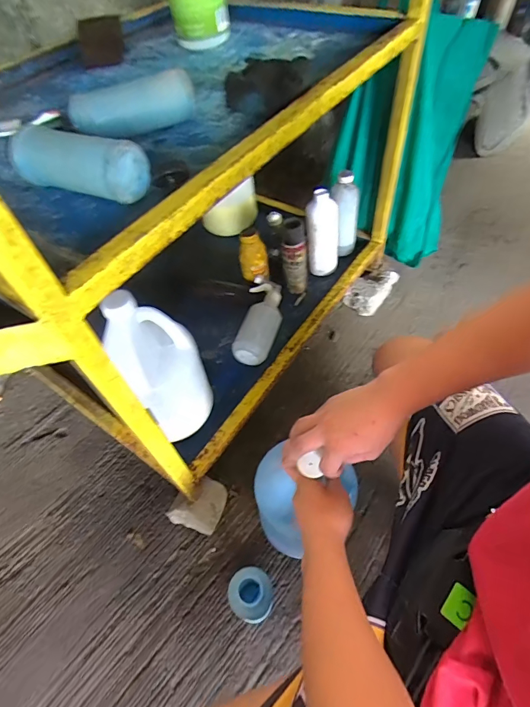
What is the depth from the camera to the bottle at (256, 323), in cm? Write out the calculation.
Opposite edges: (273, 282), (246, 365)
Actual size across the view ≈ 18.1 cm
Size in the image = √((273 − 246)² + (365 − 282)²) = 87 px
Focal length ≈ 390 px
Distance = focal length × actual size ÷ size in the image = 390 × 18.1 ÷ 87 = 81.1 cm
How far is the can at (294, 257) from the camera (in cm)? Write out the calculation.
Opposite edges: (292, 218), (296, 295)
Actual size across the view ≈ 16.9 cm
Size in the image = √((296 − 292)² + (295 − 218)²) = 77 px
Distance = focal length × actual size ÷ size in the image = 390 × 16.9 ÷ 77 = 85.6 cm
